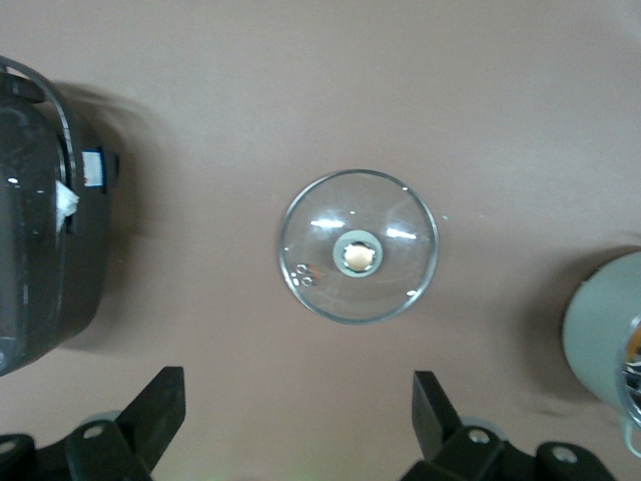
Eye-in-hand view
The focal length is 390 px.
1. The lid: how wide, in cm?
24.5 centimetres
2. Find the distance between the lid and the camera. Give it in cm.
59.9 centimetres
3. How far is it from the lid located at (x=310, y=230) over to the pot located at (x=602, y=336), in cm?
42.2 centimetres
